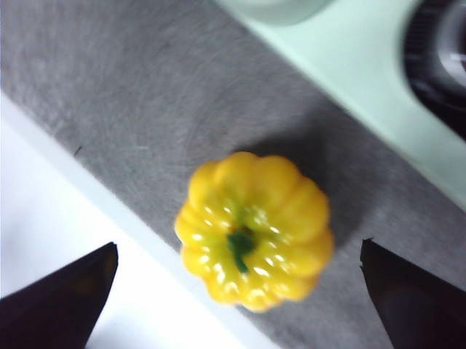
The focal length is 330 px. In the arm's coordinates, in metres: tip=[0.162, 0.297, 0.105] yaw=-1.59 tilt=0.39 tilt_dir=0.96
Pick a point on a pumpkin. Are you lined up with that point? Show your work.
Pumpkin: at (254, 229)
Where the gripper would land: (260, 228)
Error right in the picture ≈ -0.003 m
Error up in the picture ≈ -0.001 m
Picture right, in the arm's axes = (cos(yaw), sin(yaw)) = (cos(-1.59), sin(-1.59)) = (-0.019, -1.000)
Picture up, in the arm's axes = (-sin(yaw), cos(yaw)) = (1.000, -0.019)
Move = error right × picture right + error up × picture up = -0.003 × (-0.019, -1.000) + (-0.001) × (1.000, -0.019) = (-0.001, 0.003) m
Goal = tip + move = (0.162, 0.297) + (-0.001, 0.003) = (0.161, 0.300) m
Distance to move = √((-0.001)² + 0.003²) = 0.003 m
Lined up (within 0.02 m)? 0.003 < 0.02, so yes
